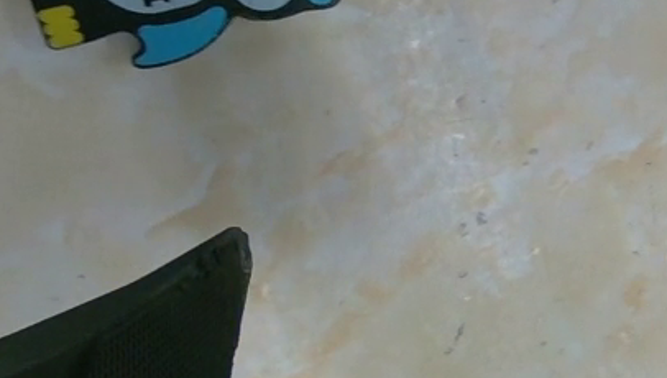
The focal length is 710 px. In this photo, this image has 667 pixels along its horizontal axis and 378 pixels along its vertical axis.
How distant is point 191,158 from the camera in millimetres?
202

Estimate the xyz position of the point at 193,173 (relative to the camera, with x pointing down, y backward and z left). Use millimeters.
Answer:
(-5, -203, 37)

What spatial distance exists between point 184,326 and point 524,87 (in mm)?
144

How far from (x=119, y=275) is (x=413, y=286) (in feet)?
0.279

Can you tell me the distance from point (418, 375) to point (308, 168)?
7.9cm

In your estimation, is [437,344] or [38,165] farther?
[437,344]

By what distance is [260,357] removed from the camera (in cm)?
21.9

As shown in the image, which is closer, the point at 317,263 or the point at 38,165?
the point at 38,165

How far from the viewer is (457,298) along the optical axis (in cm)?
23.2

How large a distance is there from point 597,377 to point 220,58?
0.174 metres

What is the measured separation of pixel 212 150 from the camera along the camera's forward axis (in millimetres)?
203

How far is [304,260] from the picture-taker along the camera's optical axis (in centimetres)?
21.6

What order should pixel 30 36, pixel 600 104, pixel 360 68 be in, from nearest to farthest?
pixel 30 36
pixel 360 68
pixel 600 104

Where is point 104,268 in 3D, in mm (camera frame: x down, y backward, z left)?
(21, -203, 59)

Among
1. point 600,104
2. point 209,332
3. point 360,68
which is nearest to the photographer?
point 209,332

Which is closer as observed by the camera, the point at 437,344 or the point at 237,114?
the point at 237,114

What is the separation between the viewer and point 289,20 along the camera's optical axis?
0.657ft

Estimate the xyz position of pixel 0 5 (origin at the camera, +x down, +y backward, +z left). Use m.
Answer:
(-0.044, -0.184, 0.078)

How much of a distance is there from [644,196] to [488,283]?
6.8 cm

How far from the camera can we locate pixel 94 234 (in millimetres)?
200

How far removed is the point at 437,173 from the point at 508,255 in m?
0.039

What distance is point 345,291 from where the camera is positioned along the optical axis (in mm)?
221

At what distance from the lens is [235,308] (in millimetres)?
147
